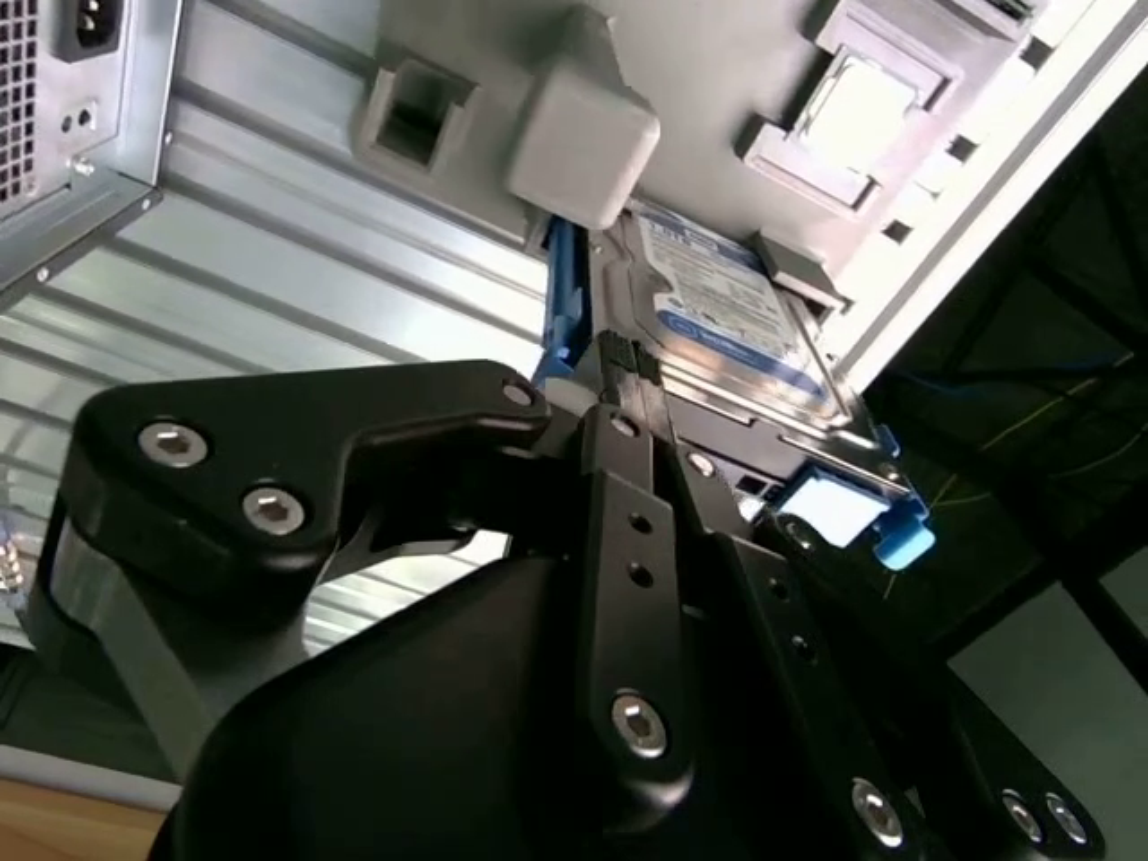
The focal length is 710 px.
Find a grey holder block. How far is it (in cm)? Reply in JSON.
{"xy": [583, 147], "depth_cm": 15.2}
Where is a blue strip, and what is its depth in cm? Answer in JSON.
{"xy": [723, 345], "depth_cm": 21.0}
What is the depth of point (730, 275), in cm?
26.3
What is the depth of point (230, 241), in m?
0.314
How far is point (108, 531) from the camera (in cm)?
6.9
